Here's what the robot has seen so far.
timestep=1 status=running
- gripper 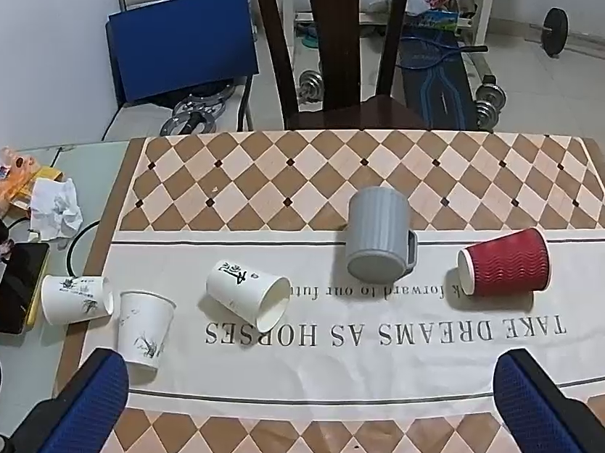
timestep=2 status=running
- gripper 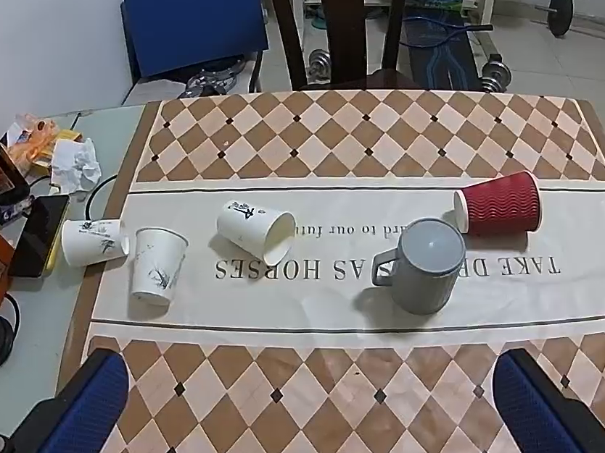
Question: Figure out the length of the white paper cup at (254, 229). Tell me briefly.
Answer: It measures roughly 10.4 cm.

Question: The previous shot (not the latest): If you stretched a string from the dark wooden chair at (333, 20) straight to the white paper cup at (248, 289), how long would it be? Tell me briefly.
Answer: I get 85.8 cm.

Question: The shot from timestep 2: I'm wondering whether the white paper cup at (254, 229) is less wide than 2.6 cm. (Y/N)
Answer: N

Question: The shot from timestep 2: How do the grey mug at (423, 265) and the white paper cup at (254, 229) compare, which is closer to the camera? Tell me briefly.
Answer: Looks like the grey mug.

